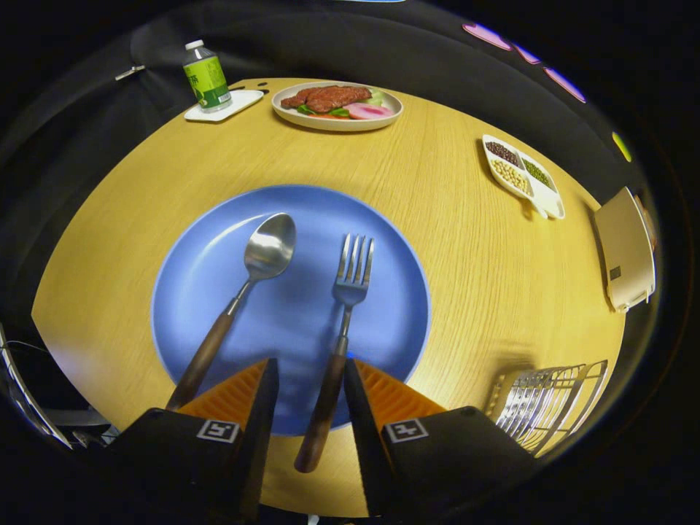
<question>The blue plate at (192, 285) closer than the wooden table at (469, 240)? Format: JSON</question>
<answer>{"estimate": true}</answer>
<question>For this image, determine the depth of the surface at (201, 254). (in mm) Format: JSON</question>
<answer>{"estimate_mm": 167}</answer>
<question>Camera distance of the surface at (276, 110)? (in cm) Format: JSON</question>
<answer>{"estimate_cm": 26.3}</answer>
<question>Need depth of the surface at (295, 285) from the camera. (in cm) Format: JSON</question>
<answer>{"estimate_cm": 17.4}</answer>
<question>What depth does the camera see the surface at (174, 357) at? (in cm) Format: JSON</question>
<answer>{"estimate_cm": 12.4}</answer>
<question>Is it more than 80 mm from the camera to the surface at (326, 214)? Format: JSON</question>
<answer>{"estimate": true}</answer>
